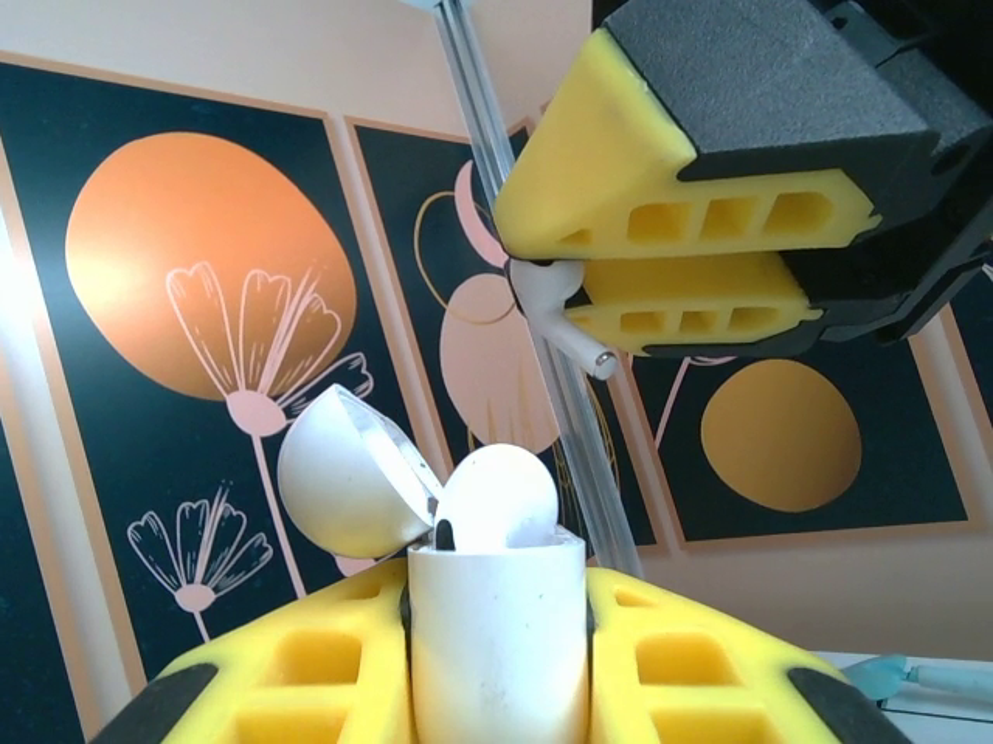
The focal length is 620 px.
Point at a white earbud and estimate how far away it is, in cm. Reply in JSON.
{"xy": [498, 504], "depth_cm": 7.1}
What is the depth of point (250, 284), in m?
0.581
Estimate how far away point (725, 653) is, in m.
0.063
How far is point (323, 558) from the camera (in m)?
0.565
